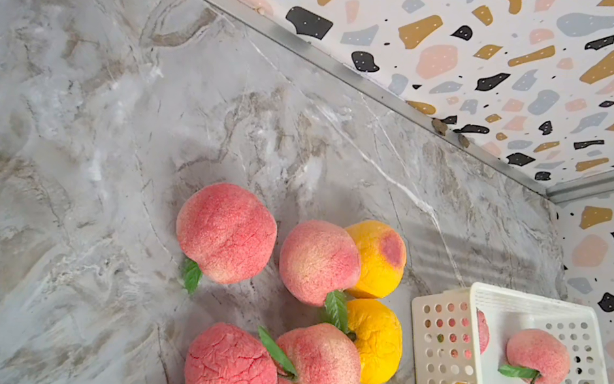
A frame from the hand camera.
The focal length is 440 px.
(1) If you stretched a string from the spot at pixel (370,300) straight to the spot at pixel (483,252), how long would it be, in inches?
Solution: 12.9 inches.
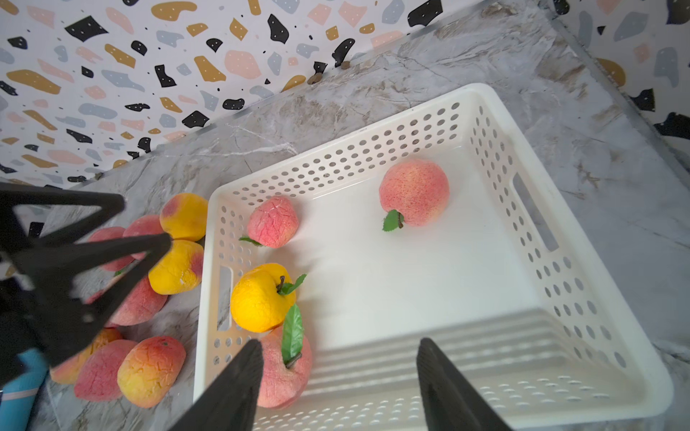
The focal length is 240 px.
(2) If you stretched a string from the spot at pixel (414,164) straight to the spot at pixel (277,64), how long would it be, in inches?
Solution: 14.1 inches.
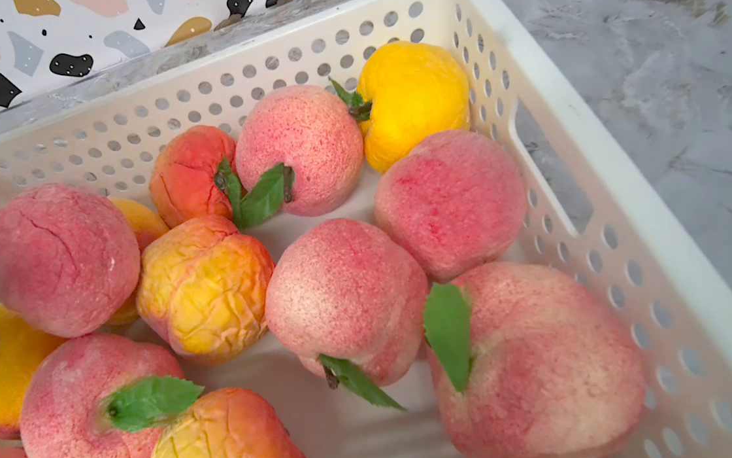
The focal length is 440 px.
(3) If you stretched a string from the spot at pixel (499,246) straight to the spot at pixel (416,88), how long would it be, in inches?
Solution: 3.5 inches.
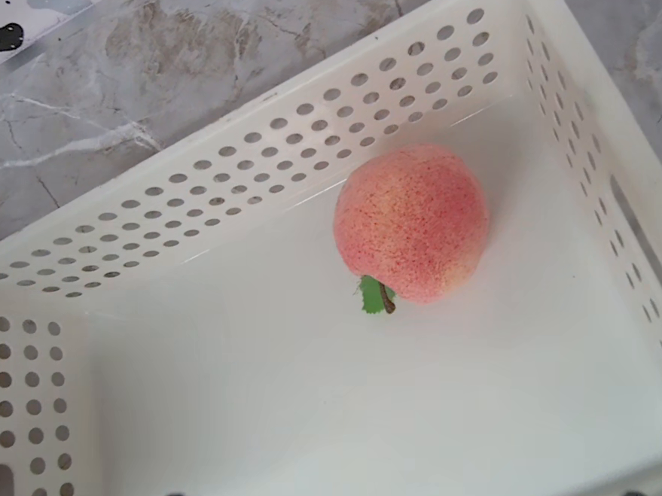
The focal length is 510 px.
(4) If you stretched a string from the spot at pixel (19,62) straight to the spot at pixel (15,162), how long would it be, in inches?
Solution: 3.8 inches.
